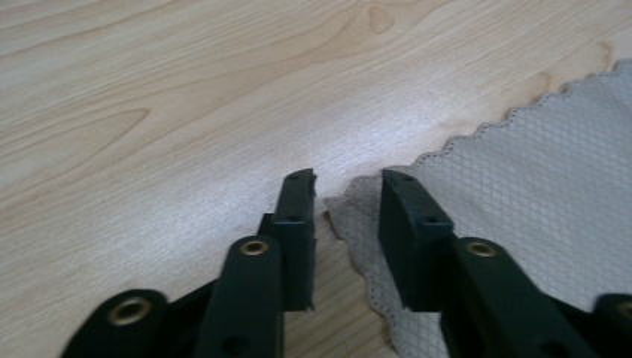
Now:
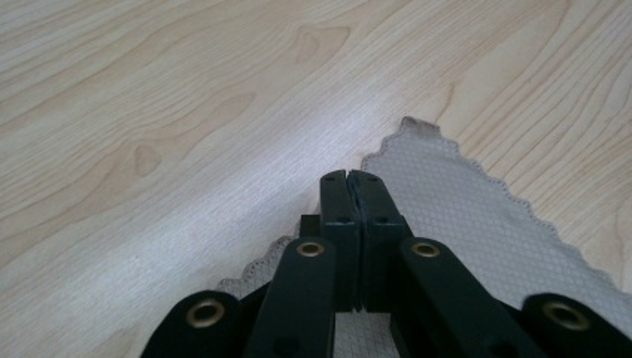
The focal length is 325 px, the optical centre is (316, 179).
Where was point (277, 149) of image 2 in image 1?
[512, 30]
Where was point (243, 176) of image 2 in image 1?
[478, 49]
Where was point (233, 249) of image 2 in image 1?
[473, 111]
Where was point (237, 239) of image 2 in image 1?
[476, 103]
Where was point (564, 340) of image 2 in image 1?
on the gripper
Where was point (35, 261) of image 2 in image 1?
[281, 90]
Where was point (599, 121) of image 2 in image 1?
out of view
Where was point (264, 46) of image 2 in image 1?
out of view
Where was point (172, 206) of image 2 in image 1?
[408, 64]
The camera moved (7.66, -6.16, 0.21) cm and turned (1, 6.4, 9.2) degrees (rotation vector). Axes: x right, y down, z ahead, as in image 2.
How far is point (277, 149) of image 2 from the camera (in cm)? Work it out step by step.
In image 1: (512, 30)
Lens distortion: small
Without the rotation = (512, 30) rotated by (-1, -6.4, -9.2) degrees = (441, 20)
Shift in x = 441 - 277 = 164 px
Pixels from centre = 441 - 316 = 125 px
Depth = (focal length × move right - pixels from centre × move ahead) / shift = (325 × 7.66 - 125 × 0.21) / 164 = (2489.5 - 26.25) / 164 = 2463.25 / 164 = 15.0 cm
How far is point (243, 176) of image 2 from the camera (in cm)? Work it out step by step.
In image 1: (478, 49)
Lens distortion: small
Without the rotation = (478, 49) rotated by (-1, -6.4, -9.2) degrees = (413, 41)
Shift in x = 413 - 243 = 170 px
Pixels from centre = 413 - 316 = 97 px
Depth = (focal length × move right - pixels from centre × move ahead) / shift = (325 × 7.66 - 97 × 0.21) / 170 = (2489.5 - 20.37) / 170 = 2469.13 / 170 = 14.5 cm
